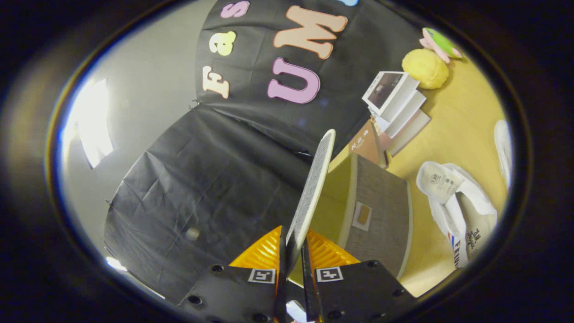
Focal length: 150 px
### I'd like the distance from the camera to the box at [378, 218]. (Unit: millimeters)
170 millimeters

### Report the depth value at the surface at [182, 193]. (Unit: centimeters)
81.0 centimeters

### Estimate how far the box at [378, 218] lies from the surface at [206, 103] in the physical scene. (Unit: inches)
66.4 inches

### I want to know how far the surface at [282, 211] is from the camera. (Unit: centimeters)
88.1 centimeters

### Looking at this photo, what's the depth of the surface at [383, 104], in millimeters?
316 millimeters

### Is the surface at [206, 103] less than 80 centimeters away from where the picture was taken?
no

